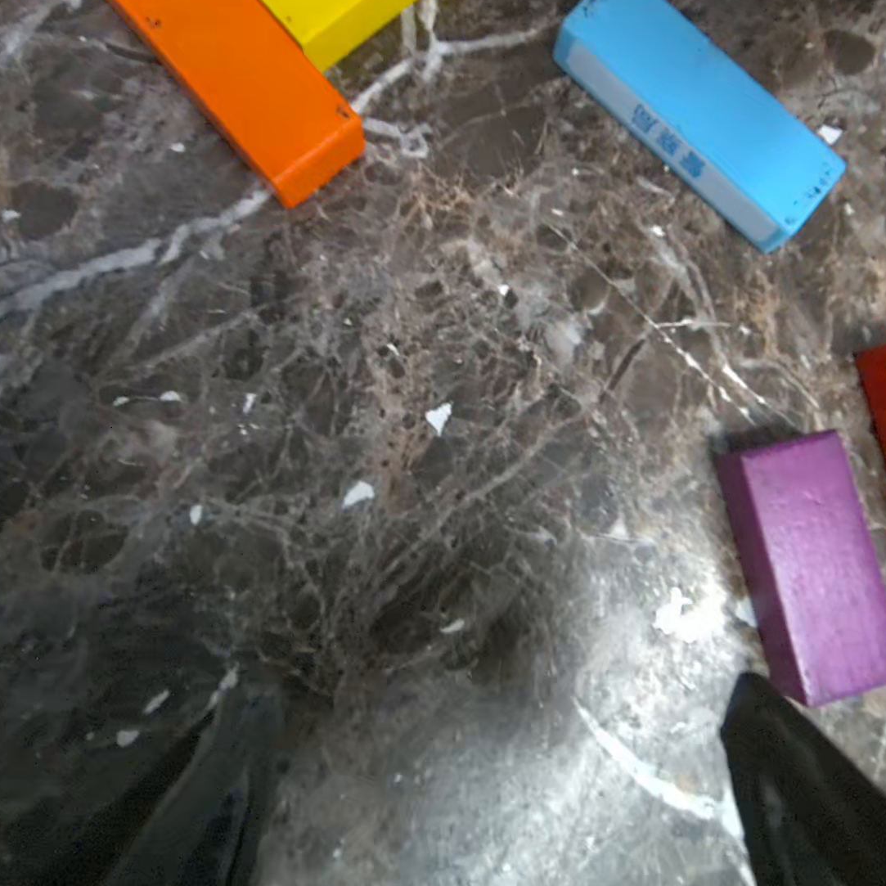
### Straight-line distance, gripper fingertips to the purple block?
[A] 2.9 cm
[B] 9.1 cm
[C] 5.1 cm
B

